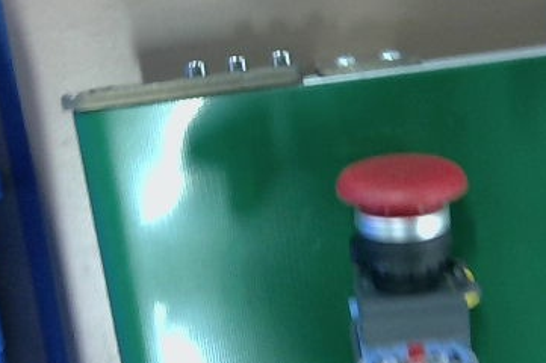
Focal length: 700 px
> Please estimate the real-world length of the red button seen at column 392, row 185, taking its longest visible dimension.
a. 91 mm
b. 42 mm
b
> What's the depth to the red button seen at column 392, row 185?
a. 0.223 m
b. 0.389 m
a
